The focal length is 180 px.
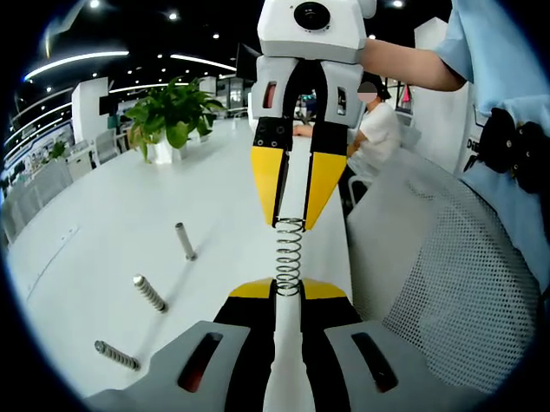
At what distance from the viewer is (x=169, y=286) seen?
0.613ft

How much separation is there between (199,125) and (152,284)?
561mm

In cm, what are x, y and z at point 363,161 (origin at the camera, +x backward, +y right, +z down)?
(-96.4, 51.9, -25.7)

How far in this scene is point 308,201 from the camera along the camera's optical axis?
10.6 cm

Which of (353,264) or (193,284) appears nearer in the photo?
(193,284)

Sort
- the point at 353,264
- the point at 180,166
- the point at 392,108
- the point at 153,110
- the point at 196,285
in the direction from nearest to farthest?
the point at 196,285
the point at 353,264
the point at 153,110
the point at 180,166
the point at 392,108

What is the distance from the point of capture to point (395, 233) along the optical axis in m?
0.192

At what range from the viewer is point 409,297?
0.138 meters

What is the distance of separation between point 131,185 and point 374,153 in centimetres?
108.8

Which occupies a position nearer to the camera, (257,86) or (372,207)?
(257,86)

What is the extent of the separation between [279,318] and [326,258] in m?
0.107

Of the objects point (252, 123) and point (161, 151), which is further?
point (161, 151)

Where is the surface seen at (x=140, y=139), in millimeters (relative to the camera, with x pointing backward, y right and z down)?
(-499, -486, -233)

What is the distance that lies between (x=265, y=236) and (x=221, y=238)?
0.218ft

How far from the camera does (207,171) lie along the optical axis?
496mm

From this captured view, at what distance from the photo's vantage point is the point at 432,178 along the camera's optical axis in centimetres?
15.9

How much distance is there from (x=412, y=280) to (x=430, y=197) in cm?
9.8

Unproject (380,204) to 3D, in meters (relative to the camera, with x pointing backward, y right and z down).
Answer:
(-0.236, 0.153, -0.002)

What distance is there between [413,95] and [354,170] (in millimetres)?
1450

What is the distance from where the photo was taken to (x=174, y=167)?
1.743ft

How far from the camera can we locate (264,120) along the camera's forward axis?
0.361 feet

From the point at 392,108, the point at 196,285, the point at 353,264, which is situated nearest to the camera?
the point at 196,285

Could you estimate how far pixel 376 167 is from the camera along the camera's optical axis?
0.922 m
